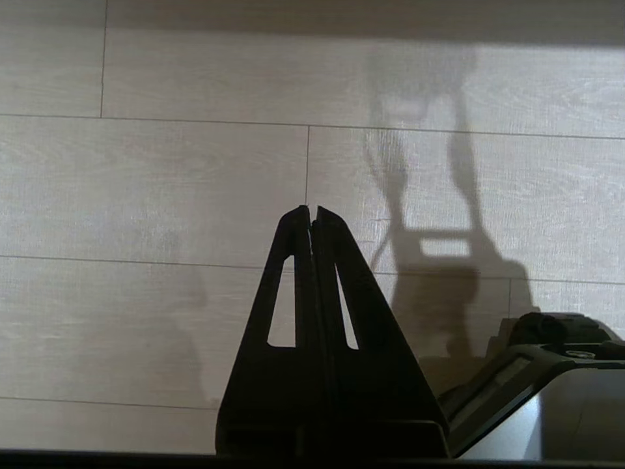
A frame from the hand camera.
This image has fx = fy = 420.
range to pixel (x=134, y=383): 56 cm
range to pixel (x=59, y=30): 56 cm
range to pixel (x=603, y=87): 61 cm
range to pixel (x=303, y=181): 58 cm
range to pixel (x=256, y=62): 58 cm
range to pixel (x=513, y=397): 35 cm
